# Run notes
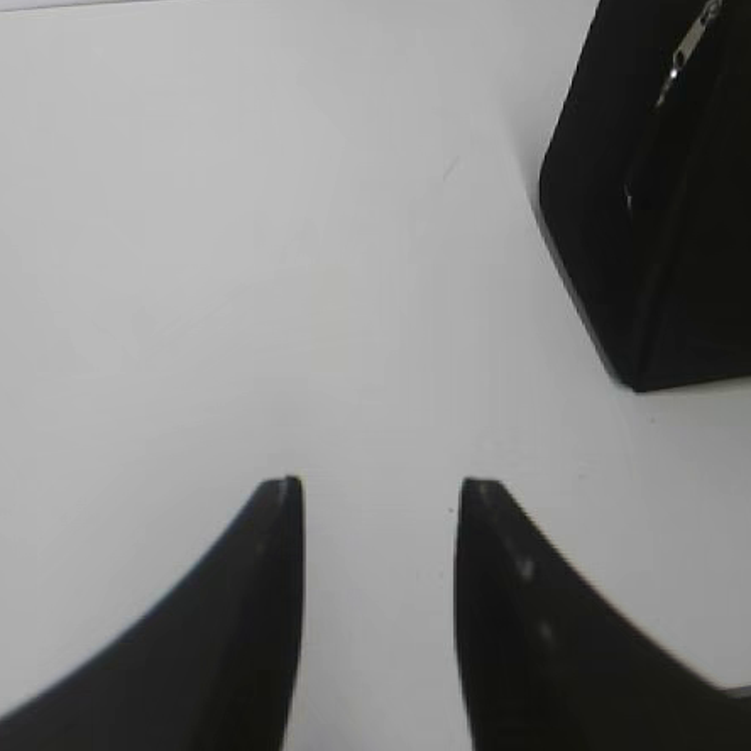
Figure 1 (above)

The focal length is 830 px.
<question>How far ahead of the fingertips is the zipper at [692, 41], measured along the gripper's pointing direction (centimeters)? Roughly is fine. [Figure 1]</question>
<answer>25</answer>
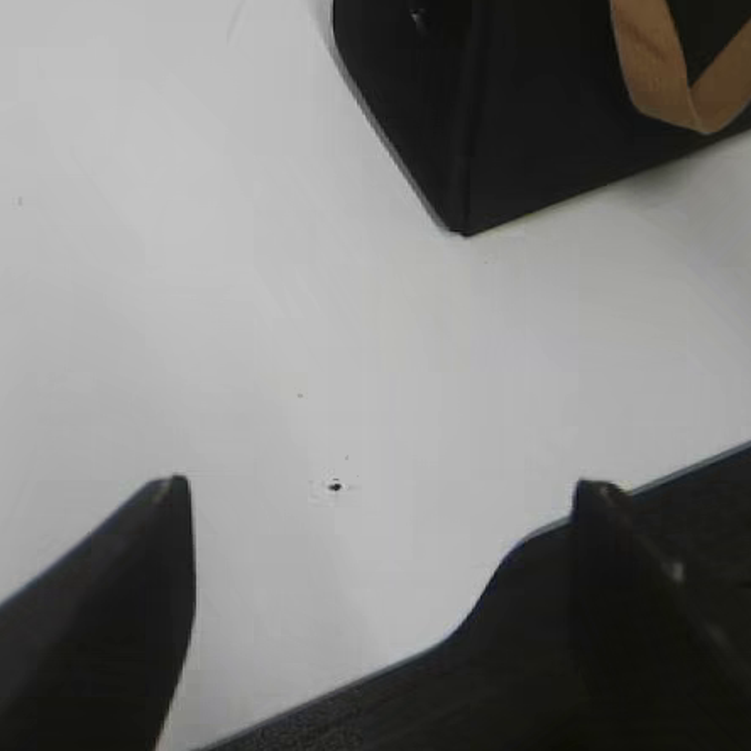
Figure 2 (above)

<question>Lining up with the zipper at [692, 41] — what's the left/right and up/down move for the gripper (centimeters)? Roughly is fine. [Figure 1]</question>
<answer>right 12, up 6</answer>
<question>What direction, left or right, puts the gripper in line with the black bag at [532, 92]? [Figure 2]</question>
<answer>right</answer>
